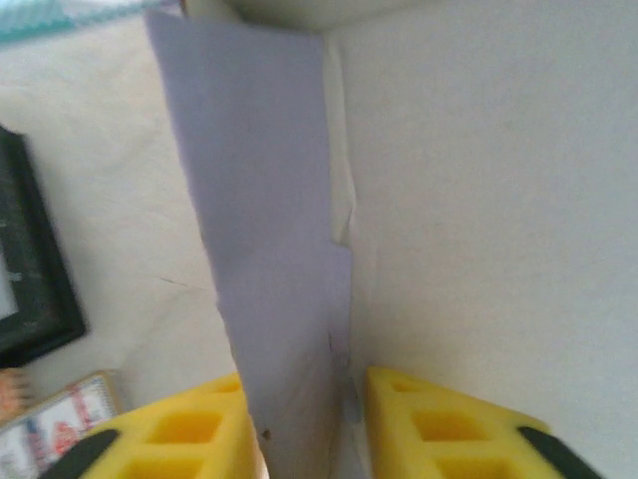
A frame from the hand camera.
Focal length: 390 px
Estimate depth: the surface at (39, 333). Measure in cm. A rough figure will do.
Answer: 22
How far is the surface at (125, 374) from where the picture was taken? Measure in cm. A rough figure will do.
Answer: 25
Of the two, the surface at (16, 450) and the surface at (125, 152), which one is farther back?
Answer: surface at (125, 152)
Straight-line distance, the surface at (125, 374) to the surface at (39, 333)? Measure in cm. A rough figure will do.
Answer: 6
